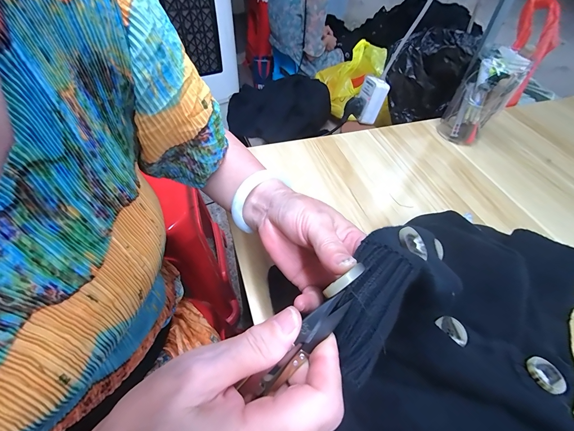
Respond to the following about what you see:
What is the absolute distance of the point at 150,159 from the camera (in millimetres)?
241

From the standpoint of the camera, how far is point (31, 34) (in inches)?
5.84

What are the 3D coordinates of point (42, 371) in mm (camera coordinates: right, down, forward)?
(-145, 92, 163)

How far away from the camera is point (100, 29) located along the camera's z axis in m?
0.170

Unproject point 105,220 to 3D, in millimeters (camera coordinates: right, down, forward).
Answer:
(-125, 3, 191)

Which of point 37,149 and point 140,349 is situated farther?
point 140,349

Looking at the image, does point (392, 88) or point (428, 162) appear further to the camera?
point (392, 88)

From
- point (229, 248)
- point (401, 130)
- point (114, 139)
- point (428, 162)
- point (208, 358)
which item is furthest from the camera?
point (229, 248)

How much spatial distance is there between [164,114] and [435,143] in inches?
20.08

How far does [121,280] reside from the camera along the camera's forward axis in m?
0.202

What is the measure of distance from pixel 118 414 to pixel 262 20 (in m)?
2.164

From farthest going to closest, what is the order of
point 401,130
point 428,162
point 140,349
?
point 401,130 → point 428,162 → point 140,349

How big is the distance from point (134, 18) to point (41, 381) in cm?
23.0

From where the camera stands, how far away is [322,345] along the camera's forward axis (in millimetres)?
140

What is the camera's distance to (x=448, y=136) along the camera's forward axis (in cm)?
54.6

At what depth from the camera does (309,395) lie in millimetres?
118

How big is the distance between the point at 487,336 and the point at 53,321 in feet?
1.087

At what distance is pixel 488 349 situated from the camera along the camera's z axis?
240 millimetres

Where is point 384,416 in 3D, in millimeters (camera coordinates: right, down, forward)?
(75, 156, 214)

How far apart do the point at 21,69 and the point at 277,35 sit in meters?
1.506

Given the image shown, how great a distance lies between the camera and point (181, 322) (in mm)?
388

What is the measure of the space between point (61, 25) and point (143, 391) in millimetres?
202
